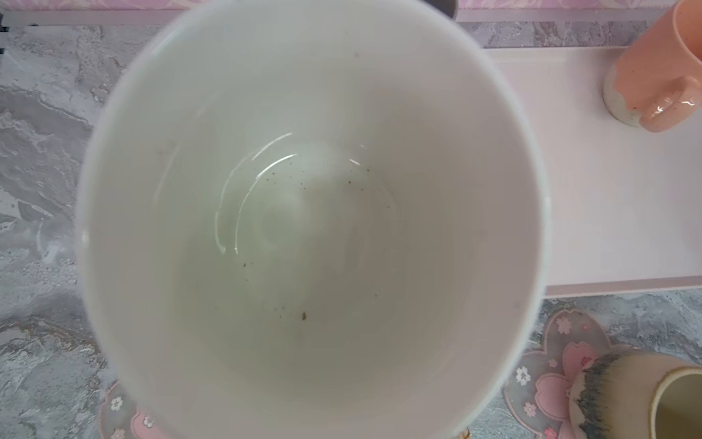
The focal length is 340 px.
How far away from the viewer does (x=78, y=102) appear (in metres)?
0.36

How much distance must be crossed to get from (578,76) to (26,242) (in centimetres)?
61.7

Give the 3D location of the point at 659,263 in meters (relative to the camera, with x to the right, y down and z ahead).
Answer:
(0.316, 0.042, 0.359)

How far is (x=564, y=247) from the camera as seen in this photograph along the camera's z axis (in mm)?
355

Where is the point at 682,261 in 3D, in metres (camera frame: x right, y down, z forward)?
(0.340, 0.041, 0.362)

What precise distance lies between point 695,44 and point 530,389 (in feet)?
1.24

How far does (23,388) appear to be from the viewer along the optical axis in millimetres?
277

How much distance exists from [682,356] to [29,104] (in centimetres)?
70.2

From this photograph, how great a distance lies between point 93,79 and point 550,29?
0.55 metres

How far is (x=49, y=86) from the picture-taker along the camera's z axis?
0.36 metres

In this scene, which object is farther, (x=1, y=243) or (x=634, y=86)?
(x=634, y=86)

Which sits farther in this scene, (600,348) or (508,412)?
(600,348)

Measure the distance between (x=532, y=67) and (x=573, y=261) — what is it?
22.0cm

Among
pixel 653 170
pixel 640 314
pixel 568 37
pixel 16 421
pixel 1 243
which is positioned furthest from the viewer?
pixel 568 37

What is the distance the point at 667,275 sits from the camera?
356 millimetres

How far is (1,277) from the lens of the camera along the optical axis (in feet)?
0.98

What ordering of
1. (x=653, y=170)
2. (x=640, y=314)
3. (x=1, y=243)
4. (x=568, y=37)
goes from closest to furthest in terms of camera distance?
(x=1, y=243) → (x=640, y=314) → (x=653, y=170) → (x=568, y=37)

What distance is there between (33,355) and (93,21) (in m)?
0.35

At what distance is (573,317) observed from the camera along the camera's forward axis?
0.34 meters

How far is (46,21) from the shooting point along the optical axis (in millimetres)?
393

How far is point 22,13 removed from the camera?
1.309 feet

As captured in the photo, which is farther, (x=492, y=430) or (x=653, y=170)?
(x=653, y=170)

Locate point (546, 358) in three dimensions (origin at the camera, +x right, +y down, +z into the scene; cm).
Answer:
(18.2, 12.2, 32.3)
